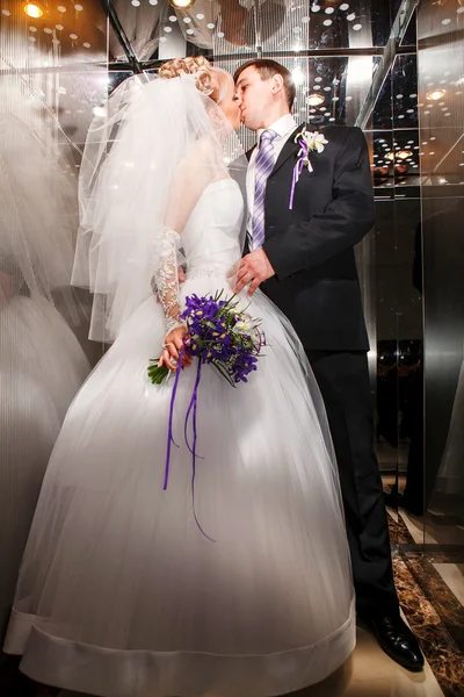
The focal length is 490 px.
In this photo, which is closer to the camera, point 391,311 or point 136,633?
point 136,633

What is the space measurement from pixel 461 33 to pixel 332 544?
1.44 m

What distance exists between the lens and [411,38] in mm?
1927

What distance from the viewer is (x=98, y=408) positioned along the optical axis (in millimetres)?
1415

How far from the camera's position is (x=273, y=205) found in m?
1.73

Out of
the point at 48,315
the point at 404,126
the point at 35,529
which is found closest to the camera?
the point at 35,529

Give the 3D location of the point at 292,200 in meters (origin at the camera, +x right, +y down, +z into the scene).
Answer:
(0.22, -0.52, 1.73)

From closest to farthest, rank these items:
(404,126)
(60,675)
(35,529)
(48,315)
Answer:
(60,675) → (35,529) → (48,315) → (404,126)

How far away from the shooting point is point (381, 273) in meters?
2.27

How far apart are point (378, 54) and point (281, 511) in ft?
5.76

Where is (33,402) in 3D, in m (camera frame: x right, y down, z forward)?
(-0.61, 0.17, 1.50)

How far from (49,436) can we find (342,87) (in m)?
1.67

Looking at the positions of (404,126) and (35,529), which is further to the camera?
(404,126)

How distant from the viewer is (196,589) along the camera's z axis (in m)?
1.17

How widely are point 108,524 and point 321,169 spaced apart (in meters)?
1.37

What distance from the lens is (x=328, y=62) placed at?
6.04ft

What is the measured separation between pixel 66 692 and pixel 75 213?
152 centimetres

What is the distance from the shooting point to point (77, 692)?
122 cm

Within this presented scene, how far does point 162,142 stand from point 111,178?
0.67 ft

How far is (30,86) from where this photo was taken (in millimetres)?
1501

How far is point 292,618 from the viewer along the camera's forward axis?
47.0 inches

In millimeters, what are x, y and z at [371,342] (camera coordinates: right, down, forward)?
(664, -30, 2318)

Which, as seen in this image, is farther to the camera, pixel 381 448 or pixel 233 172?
pixel 381 448
